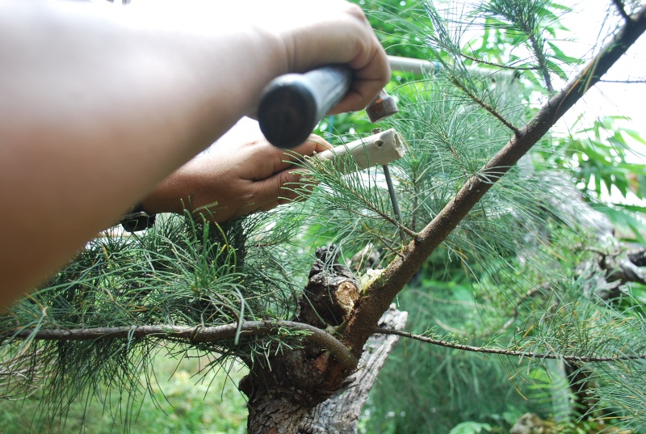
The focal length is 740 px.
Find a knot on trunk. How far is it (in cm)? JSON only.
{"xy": [328, 292], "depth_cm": 71.8}
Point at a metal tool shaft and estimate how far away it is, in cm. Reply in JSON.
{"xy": [393, 200], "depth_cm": 69.3}
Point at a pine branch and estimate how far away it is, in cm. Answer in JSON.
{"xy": [202, 335], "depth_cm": 58.8}
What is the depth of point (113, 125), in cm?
37.8
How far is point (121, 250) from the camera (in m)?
0.686
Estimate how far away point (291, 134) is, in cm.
42.2
